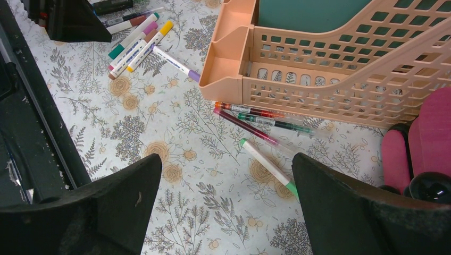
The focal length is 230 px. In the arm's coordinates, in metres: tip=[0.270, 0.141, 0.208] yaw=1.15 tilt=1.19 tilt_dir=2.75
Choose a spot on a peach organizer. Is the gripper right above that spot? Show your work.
Peach organizer: pixel (356, 74)
Spot straight below the gripper: (239, 185)
Error right in the picture ≈ 0.128 m
Error up in the picture ≈ 0.099 m
Picture right, in the arm's axes = (cos(yaw), sin(yaw)) = (cos(1.15), sin(1.15)) = (0.408, 0.913)
Picture up, in the arm's axes = (-sin(yaw), cos(yaw)) = (-0.913, 0.408)
Move = error right × picture right + error up × picture up = 0.128 × (0.408, 0.913) + 0.099 × (-0.913, 0.408) = (-0.038, 0.157) m
Target = tip + move = (0.270, 0.141) + (-0.038, 0.157) = (0.232, 0.298) m
Length of the move = √((-0.038)² + 0.157²) = 0.162 m
Lined up (within 0.02 m)? 0.162 ≥ 0.02, so no
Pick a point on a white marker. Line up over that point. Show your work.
White marker: pixel (281, 176)
Spot straight below the gripper: (239, 185)
Error right in the picture ≈ 0.060 m
Error up in the picture ≈ 0.010 m
Picture right, in the arm's axes = (cos(yaw), sin(yaw)) = (cos(1.15), sin(1.15)) = (0.408, 0.913)
Picture up, in the arm's axes = (-sin(yaw), cos(yaw)) = (-0.913, 0.408)
Move = error right × picture right + error up × picture up = 0.060 × (0.408, 0.913) + 0.010 × (-0.913, 0.408) = (0.015, 0.059) m
Target = tip + move = (0.270, 0.141) + (0.015, 0.059) = (0.285, 0.200) m
Length of the move = √(0.015² + 0.059²) = 0.061 m
Already lined up (within 0.02 m)? 0.061 ≥ 0.02, so no
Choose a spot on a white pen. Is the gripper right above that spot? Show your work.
White pen: pixel (133, 65)
Spot straight below the gripper: (239, 185)
Error right in the picture ≈ -0.184 m
Error up in the picture ≈ 0.209 m
Picture right, in the arm's axes = (cos(yaw), sin(yaw)) = (cos(1.15), sin(1.15)) = (0.408, 0.913)
Picture up, in the arm's axes = (-sin(yaw), cos(yaw)) = (-0.913, 0.408)
Move = error right × picture right + error up × picture up = -0.184 × (0.408, 0.913) + 0.209 × (-0.913, 0.408) = (-0.266, -0.083) m
Target = tip + move = (0.270, 0.141) + (-0.266, -0.083) = (0.004, 0.058) m
Length of the move = √((-0.266)² + (-0.083)²) = 0.279 m
Lined up (within 0.02 m)? 0.279 ≥ 0.02, so no
